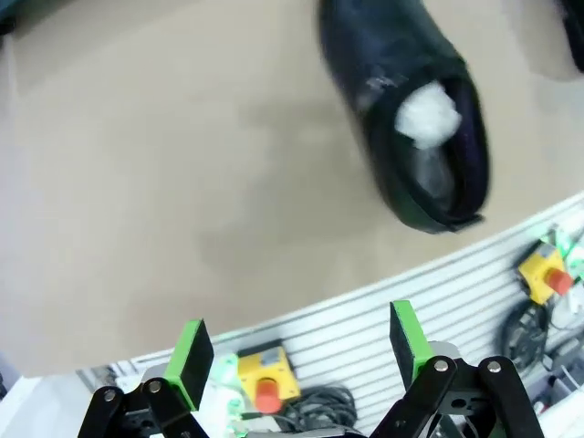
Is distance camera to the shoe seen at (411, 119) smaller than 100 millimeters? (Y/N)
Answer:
N
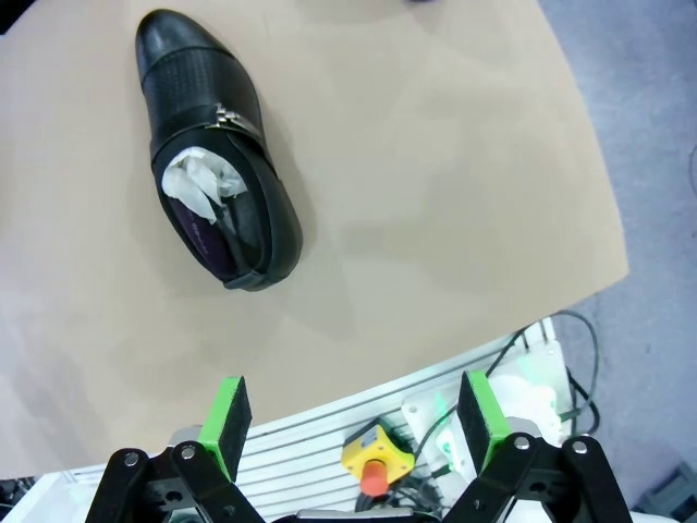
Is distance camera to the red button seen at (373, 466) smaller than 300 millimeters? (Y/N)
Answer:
N
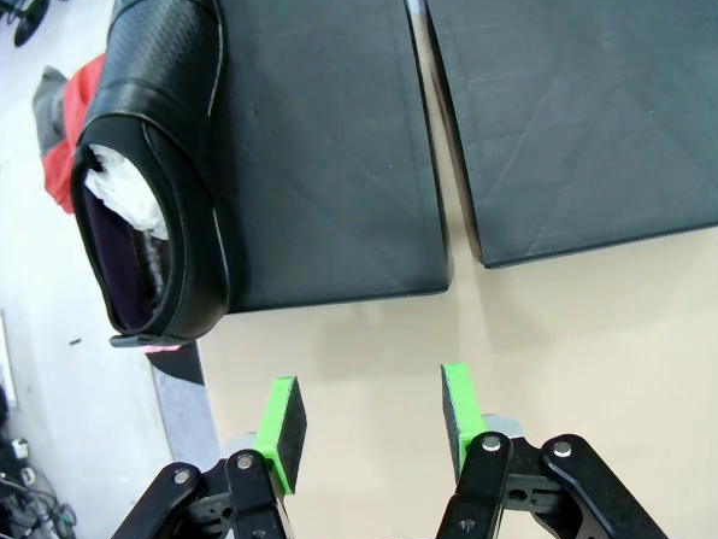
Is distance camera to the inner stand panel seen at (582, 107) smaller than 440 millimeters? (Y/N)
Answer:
Y
